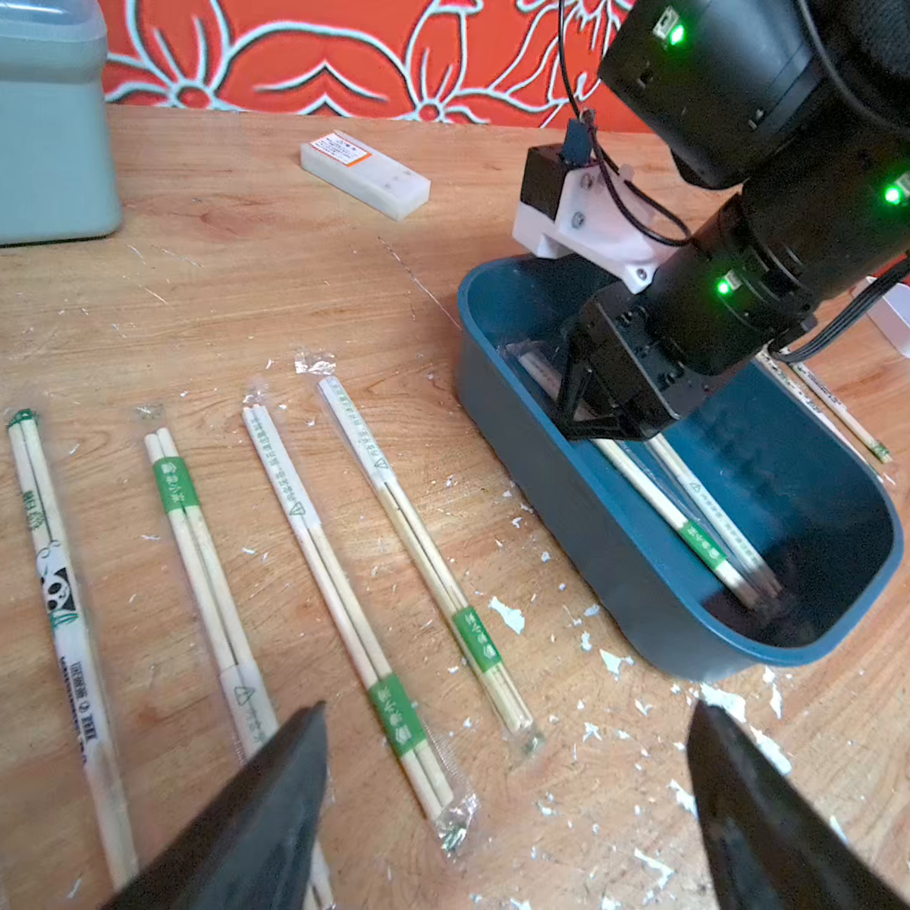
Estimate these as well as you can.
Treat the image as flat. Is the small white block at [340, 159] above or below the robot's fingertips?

In the image, the small white block at [340, 159] is above the robot's fingertips.

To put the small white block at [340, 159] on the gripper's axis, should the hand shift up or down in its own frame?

It's up in the gripper's frame.

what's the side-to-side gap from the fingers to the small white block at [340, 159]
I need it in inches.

Close to 5.1 inches to the left.

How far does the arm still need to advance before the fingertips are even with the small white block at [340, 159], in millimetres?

The small white block at [340, 159]: 402 millimetres.

